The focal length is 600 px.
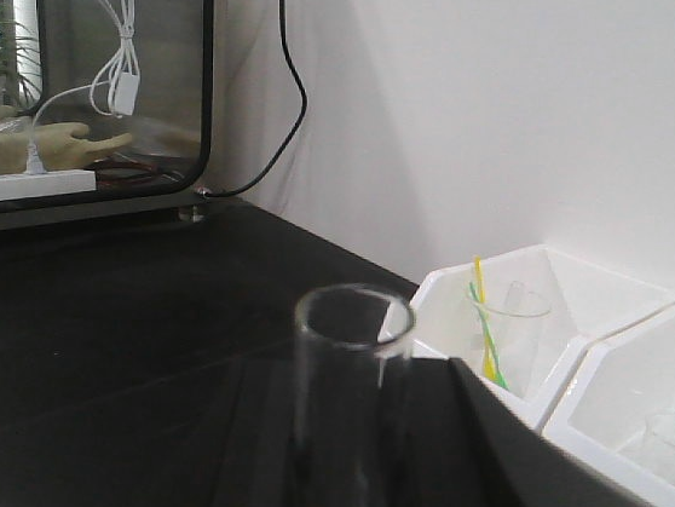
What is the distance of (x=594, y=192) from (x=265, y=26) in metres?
0.643

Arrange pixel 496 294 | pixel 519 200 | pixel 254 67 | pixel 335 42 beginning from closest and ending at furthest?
pixel 496 294 < pixel 519 200 < pixel 335 42 < pixel 254 67

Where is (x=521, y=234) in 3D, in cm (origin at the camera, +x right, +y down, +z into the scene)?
(21.7, -2.3, 70.3)

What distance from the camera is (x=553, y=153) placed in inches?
25.98

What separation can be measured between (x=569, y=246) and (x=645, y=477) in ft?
1.080

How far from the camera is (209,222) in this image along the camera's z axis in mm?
1071

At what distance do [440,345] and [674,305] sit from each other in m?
0.218

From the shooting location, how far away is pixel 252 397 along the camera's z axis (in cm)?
10.0

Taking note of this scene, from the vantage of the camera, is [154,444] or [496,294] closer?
[154,444]

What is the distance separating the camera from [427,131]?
792 millimetres

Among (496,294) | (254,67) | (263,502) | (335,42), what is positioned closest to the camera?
(263,502)

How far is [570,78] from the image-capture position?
2.086 feet

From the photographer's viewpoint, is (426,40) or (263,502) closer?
(263,502)

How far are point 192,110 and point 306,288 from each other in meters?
0.357

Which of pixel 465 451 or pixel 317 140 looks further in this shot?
pixel 317 140

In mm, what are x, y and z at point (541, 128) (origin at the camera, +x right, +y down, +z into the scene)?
(228, -140, 668)

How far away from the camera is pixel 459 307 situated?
0.573 meters

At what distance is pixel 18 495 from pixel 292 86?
0.732 metres

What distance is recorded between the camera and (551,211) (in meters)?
0.671

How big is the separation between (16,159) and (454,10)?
2.264 ft

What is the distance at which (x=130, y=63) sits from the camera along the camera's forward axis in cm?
89.5

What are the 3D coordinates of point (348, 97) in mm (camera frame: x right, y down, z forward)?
(17, -236, 899)

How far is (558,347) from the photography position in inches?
25.61
